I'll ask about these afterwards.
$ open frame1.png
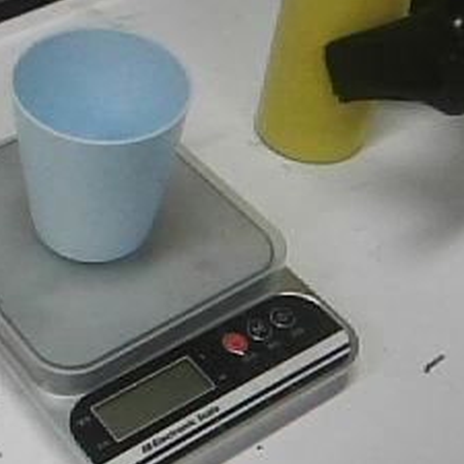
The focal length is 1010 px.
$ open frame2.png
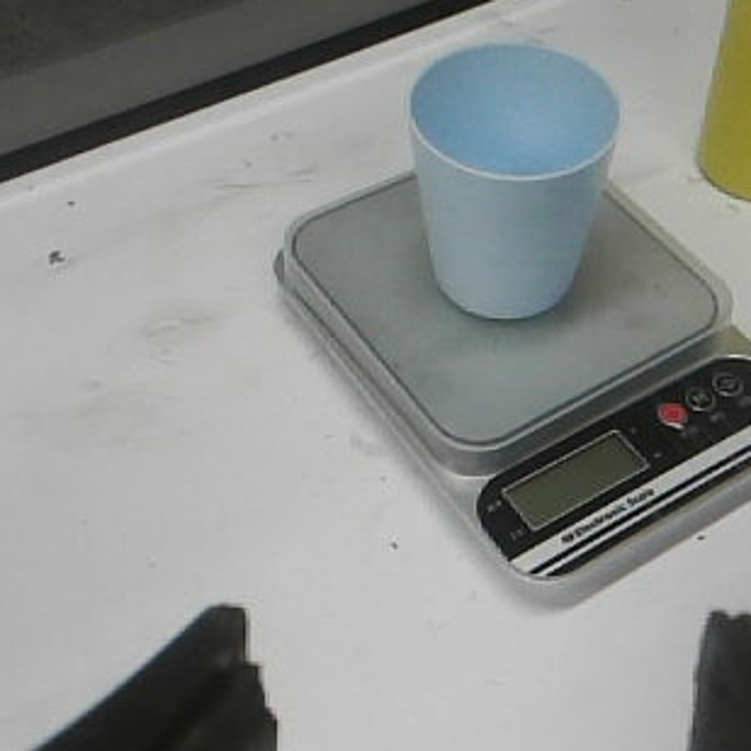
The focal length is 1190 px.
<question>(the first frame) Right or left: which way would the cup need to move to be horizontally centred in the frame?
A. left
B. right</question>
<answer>B. right</answer>
